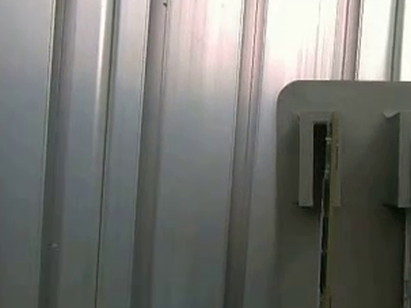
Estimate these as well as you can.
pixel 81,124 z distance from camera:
23.7 cm
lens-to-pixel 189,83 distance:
23.0 cm
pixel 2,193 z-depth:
24.1 cm
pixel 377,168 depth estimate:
20.8 cm
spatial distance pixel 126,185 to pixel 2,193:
5.4 cm
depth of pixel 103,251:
23.3 cm
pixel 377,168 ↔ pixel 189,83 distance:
8.6 cm
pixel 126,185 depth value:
23.3 cm
